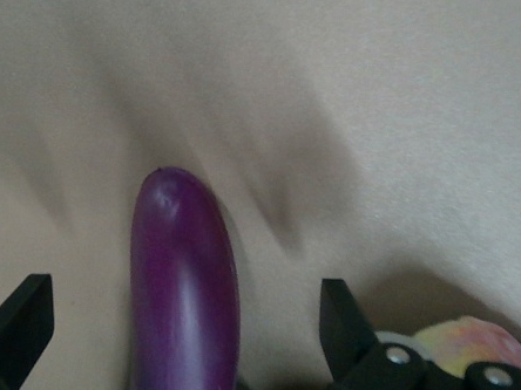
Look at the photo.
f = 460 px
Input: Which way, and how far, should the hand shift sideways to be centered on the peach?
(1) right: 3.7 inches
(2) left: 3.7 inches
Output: 1
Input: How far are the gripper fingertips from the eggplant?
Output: 0.9 inches
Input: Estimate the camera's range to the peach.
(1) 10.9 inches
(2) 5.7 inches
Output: 2
